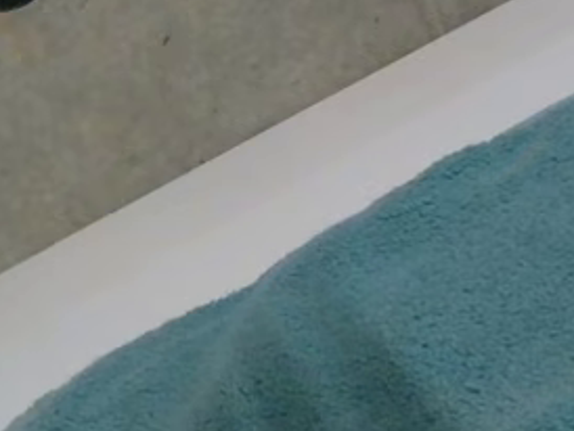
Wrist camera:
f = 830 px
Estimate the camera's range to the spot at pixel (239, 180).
~58.9 centimetres

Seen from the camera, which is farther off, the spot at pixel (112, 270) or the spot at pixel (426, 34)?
the spot at pixel (426, 34)

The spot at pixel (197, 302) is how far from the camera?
~44.5 centimetres

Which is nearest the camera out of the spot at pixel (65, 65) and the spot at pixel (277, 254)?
the spot at pixel (277, 254)

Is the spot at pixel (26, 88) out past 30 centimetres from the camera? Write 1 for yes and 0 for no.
1

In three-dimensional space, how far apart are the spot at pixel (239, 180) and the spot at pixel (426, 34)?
~22.0 centimetres

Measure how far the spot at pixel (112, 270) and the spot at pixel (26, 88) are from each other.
~17.1 centimetres

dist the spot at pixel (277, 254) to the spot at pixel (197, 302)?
~5.0 centimetres

